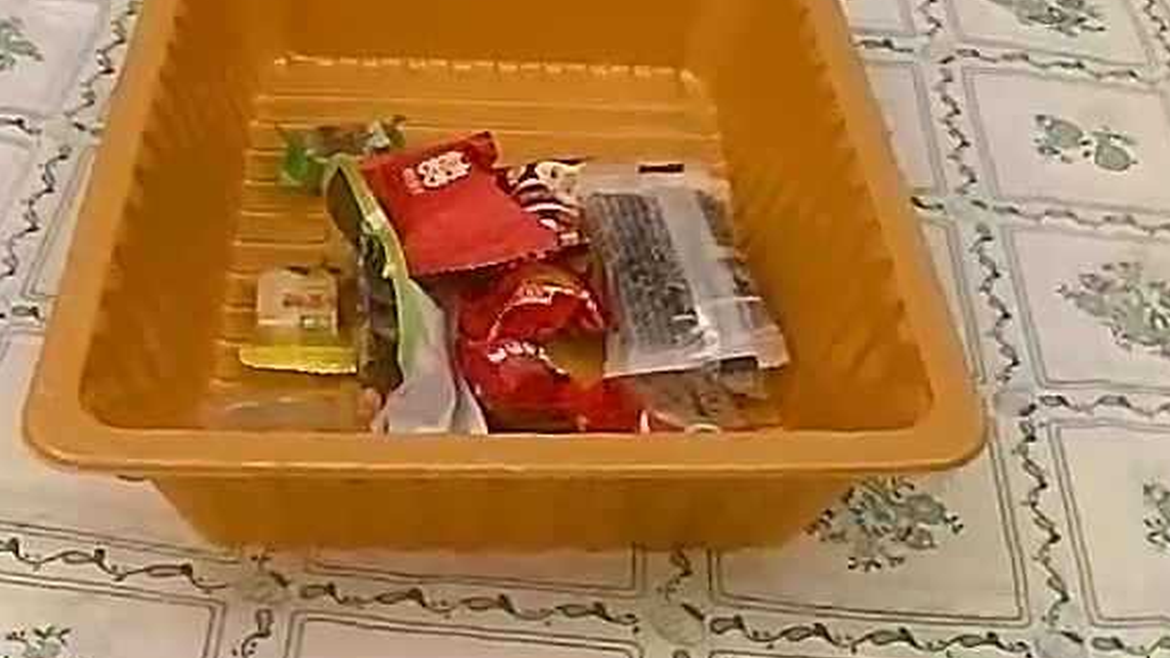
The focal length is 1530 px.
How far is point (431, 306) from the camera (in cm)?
41.9
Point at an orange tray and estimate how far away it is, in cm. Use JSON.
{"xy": [621, 19], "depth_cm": 53.3}
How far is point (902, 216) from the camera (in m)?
0.391
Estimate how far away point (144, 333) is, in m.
0.377
